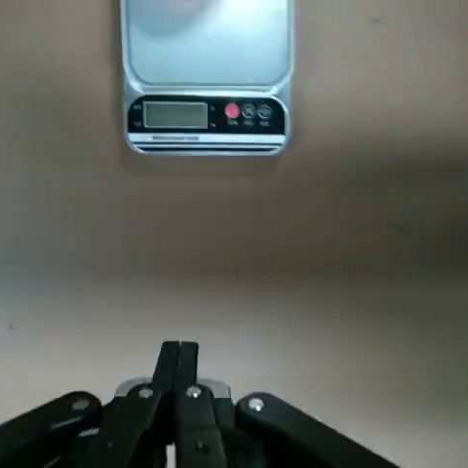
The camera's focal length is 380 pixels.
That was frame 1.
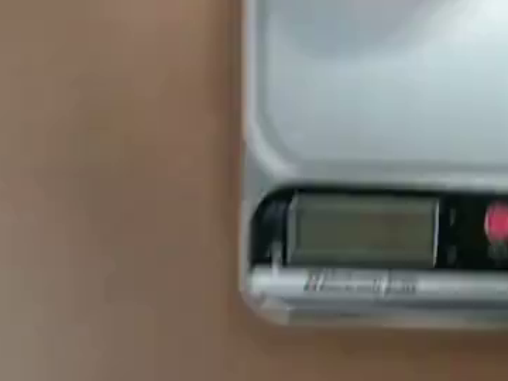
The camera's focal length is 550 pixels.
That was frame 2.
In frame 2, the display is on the right.
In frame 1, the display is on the left.
